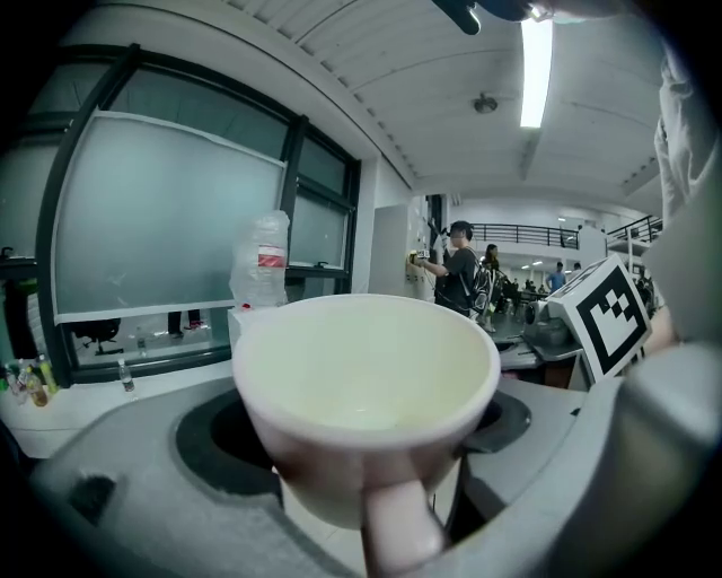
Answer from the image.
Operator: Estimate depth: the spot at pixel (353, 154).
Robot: 69.8 in
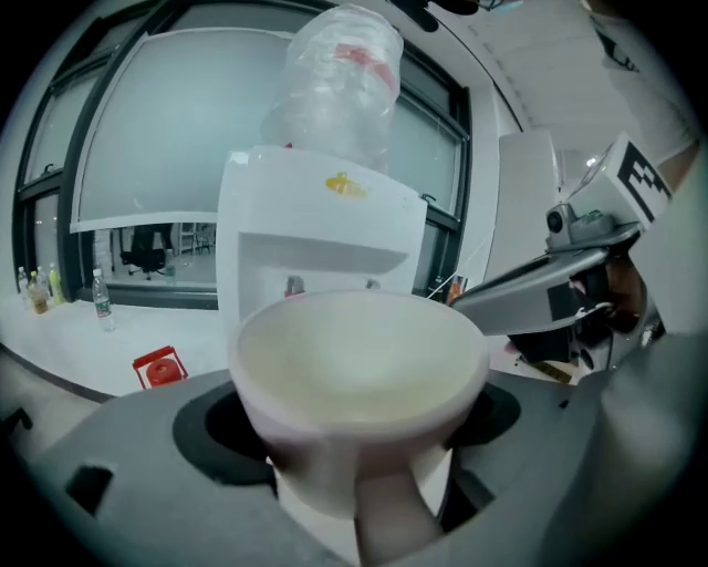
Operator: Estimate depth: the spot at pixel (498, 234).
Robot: 36.4 in
